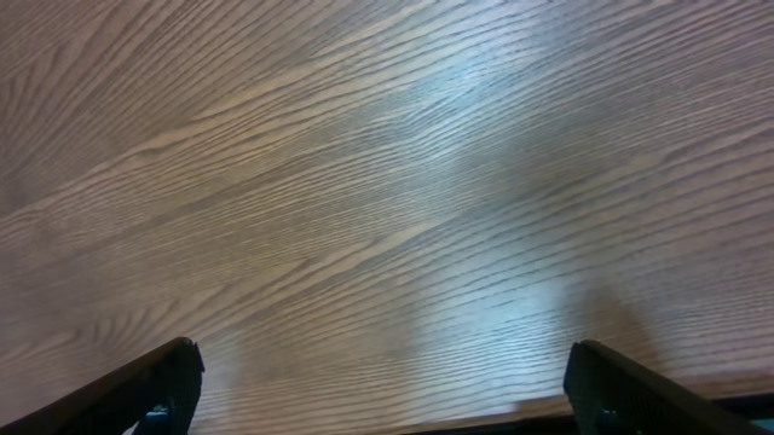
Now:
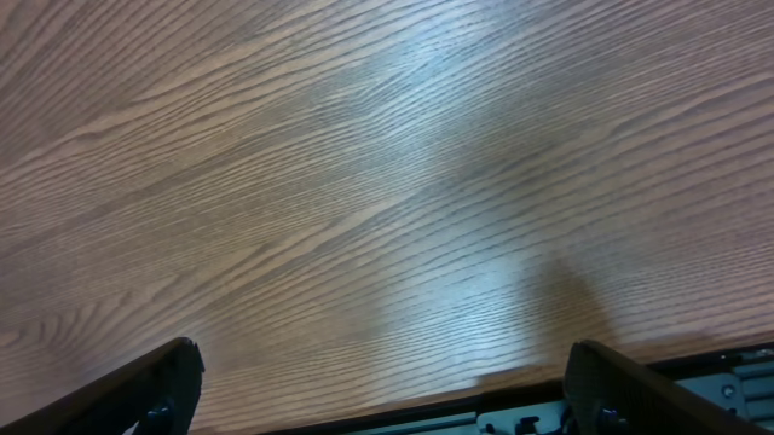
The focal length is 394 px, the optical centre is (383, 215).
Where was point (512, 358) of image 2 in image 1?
[553, 385]
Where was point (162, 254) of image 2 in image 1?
[210, 265]
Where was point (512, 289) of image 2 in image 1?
[554, 314]
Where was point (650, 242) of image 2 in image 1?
[704, 273]
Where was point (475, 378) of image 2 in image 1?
[515, 404]
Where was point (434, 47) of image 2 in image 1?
[481, 73]
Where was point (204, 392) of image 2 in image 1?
[243, 400]
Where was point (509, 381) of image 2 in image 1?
[549, 409]
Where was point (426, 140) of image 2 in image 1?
[470, 163]
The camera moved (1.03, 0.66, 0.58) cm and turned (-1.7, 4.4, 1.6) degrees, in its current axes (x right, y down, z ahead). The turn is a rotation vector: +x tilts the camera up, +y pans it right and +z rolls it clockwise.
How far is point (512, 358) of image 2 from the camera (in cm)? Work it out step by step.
Same point in image 1: (553, 385)
Lens distortion: small
Corrected for the turn = (553, 385) rotated by (1.7, -4.4, -1.6) degrees = (521, 362)
Parallax in x = 521 - 512 = 9 px, too small to triangulate
Depth by eye ≈ 35.3 cm
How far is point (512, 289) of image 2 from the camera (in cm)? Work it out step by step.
Same point in image 1: (554, 314)
Lens distortion: small
Corrected for the turn = (554, 314) rotated by (1.7, -4.4, -1.6) degrees = (521, 295)
Parallax in x = 521 - 512 = 9 px, too small to triangulate
Depth by eye ≈ 33.3 cm
